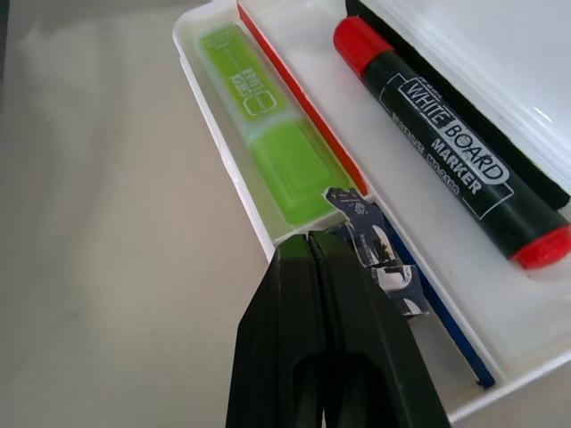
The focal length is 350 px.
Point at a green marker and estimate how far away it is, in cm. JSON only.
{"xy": [298, 167], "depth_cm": 11.8}
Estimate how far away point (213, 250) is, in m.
0.138
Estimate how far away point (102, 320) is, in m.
0.134
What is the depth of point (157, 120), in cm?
18.0
